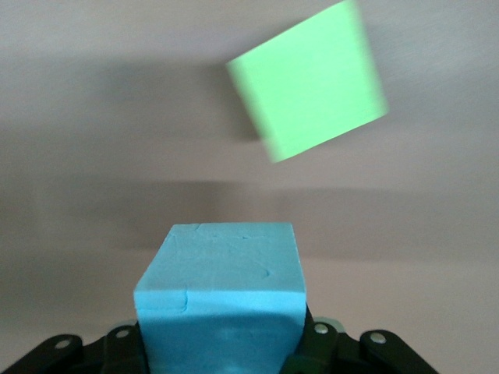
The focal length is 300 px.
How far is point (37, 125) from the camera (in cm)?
23.1
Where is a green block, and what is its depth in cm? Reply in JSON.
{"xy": [307, 85], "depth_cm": 15.5}
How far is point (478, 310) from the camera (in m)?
0.273
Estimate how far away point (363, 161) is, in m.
0.227
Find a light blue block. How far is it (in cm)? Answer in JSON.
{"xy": [221, 298], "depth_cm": 10.6}
